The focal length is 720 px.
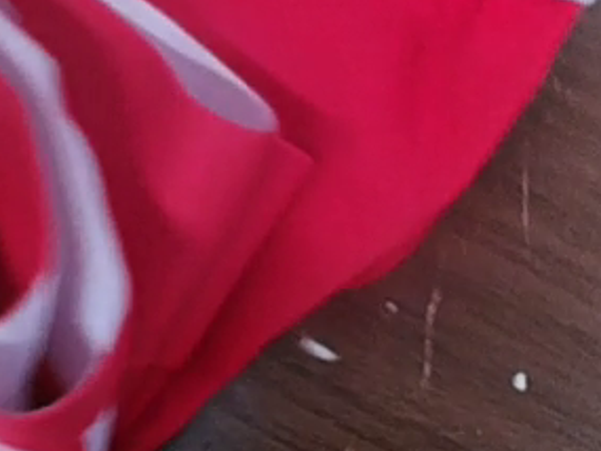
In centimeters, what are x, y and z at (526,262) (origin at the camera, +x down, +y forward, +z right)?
(0.6, 11.9, 3.9)

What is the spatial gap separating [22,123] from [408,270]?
68 mm

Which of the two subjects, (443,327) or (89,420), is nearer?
(89,420)

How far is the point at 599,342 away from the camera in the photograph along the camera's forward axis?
117 millimetres

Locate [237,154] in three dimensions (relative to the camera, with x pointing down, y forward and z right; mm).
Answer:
(-9, 86, -8)

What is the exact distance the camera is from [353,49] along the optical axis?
11.4 centimetres

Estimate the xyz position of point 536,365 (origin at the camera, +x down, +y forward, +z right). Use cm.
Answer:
(2.4, 11.7, 4.1)

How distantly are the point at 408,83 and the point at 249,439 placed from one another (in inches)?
2.51

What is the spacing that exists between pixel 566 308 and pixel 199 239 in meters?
0.068

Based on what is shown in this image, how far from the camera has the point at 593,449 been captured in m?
0.115

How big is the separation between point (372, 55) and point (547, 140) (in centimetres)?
3.5

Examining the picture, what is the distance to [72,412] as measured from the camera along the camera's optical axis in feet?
0.242

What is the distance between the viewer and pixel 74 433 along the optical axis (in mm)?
75

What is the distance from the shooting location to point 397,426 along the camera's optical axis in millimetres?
116

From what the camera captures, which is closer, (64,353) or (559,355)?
(64,353)

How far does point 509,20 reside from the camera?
0.353 feet

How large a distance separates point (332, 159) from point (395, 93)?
0.015 metres

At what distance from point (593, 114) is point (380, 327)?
5.4 cm

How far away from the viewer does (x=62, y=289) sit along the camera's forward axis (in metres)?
0.075

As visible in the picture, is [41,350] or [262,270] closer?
[41,350]

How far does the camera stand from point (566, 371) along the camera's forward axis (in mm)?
117
